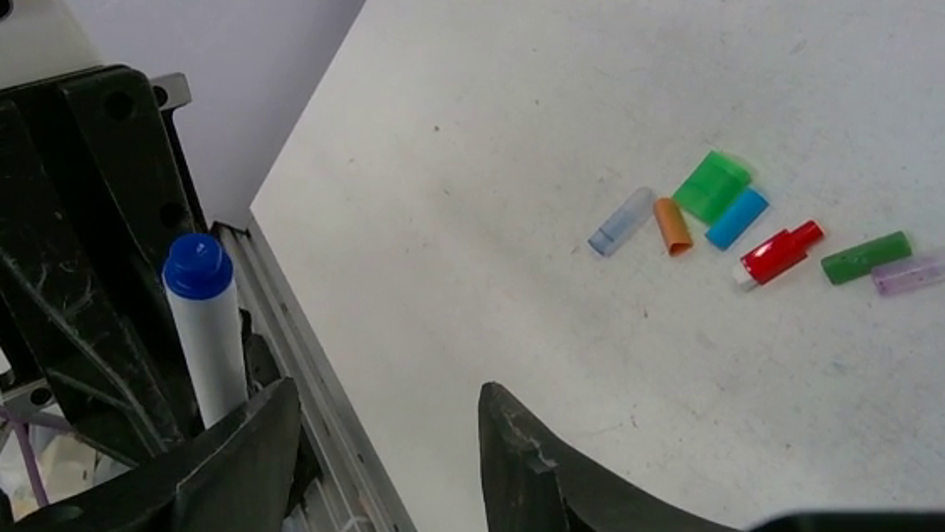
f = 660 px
how far r the fingers from the blue cap at <197, 272>
a) 2.7 inches
b) 1.4 inches
c) 0.4 inches
d) 0.7 inches
a
